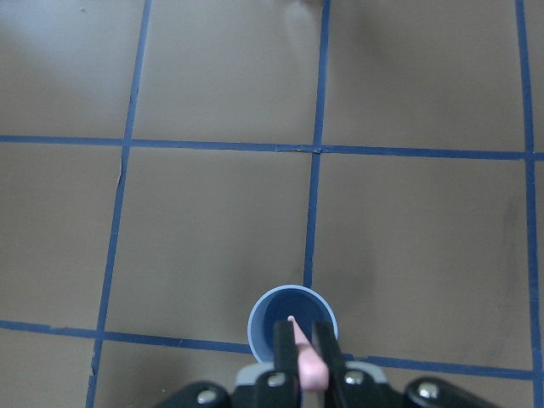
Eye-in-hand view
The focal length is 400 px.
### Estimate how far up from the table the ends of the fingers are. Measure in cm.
29.4

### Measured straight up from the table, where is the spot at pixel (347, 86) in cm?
0.0

